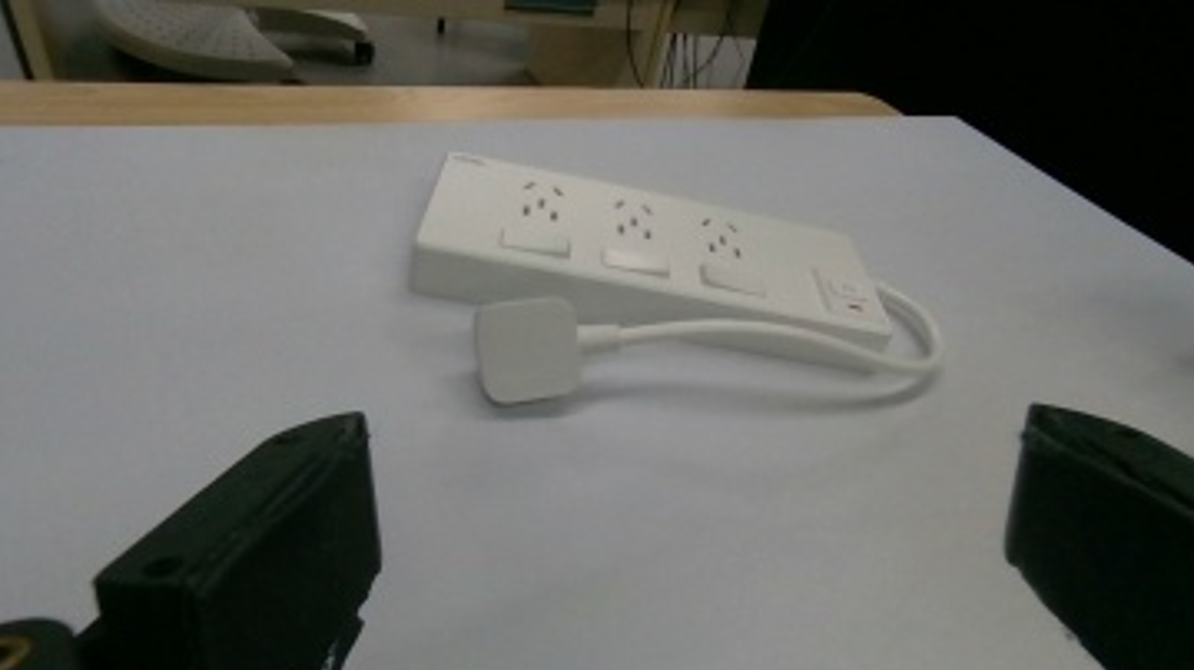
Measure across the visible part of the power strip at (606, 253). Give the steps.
Real span ≈ 21.0 cm
Endpoints: (423, 219), (883, 306)
Span in pixels = √((883 - 423)² + (306 - 219)²) = 468 px
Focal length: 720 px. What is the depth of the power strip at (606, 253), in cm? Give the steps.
Distance = focal length · real span / span in pixels = 720 · 21.0 / 468 = 32.3 cm
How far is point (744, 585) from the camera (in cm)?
23.5
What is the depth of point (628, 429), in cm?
27.5
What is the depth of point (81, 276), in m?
0.267
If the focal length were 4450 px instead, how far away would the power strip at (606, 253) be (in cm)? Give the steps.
Distance = focal length · real span / span in pixels = 4450 · 21.0 / 468 = 199.7 cm
